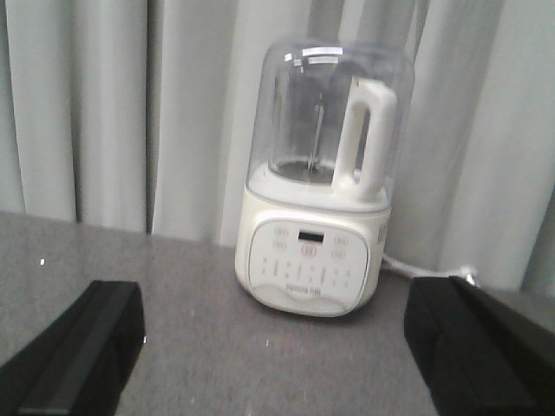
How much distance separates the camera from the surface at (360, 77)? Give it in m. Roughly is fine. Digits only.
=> 0.52
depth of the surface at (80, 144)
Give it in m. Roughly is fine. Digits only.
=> 0.75
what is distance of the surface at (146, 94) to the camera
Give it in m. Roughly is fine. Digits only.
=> 0.71
